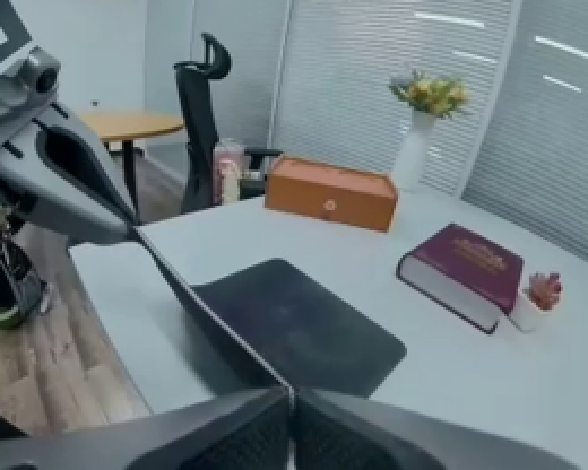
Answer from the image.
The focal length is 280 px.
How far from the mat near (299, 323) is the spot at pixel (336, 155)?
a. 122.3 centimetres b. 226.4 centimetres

a

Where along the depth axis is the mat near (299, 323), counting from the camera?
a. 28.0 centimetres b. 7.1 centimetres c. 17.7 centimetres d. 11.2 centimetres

a

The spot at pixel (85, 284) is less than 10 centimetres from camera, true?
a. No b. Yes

a

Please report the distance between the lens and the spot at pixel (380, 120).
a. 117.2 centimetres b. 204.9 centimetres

a

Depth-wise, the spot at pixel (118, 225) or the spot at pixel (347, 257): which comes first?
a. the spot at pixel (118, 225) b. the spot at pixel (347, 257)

a

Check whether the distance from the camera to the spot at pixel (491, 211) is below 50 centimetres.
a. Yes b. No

b

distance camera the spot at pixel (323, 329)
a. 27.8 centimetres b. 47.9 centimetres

a

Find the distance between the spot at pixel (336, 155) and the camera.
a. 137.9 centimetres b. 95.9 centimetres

a

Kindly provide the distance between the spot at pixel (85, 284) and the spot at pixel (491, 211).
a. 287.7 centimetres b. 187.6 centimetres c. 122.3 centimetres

c

